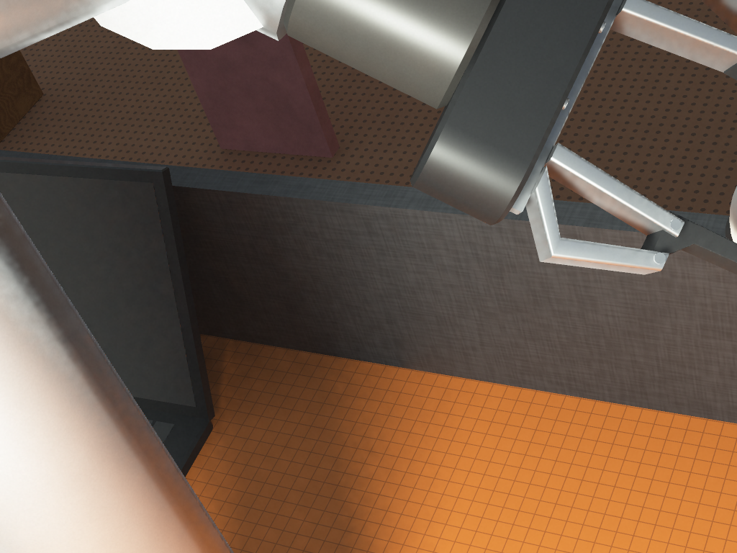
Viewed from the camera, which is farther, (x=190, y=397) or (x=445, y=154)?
(x=190, y=397)

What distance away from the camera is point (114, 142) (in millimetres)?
2614

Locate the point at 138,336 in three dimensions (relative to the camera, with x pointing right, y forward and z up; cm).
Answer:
(-16.5, 89.2, -4.3)

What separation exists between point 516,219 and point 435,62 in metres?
0.267

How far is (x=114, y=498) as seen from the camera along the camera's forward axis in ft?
1.440

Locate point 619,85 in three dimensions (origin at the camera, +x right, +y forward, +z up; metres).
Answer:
(0.463, 2.295, 0.353)

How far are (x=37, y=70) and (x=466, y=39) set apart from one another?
2.615m

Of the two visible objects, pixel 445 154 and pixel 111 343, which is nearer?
pixel 445 154

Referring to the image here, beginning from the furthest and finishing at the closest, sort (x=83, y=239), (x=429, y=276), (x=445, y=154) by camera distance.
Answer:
(x=83, y=239)
(x=429, y=276)
(x=445, y=154)

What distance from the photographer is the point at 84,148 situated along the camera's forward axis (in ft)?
8.621

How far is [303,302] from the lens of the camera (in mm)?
890

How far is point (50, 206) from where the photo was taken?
0.878 m

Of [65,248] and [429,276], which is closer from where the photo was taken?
[429,276]

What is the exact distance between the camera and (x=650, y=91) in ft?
7.411

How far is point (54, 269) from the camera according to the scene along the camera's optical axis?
90.3 cm

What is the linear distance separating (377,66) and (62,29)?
125 mm

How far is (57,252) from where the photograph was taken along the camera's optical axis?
89.4 centimetres

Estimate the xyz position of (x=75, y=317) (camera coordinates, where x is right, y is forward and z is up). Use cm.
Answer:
(-10.0, 42.2, -1.4)

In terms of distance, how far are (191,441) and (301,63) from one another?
4.702 ft

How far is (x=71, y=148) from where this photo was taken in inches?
103.98

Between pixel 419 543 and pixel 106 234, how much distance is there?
30.3cm

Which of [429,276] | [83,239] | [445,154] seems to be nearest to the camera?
[445,154]

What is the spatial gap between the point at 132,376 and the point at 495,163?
1.651 feet
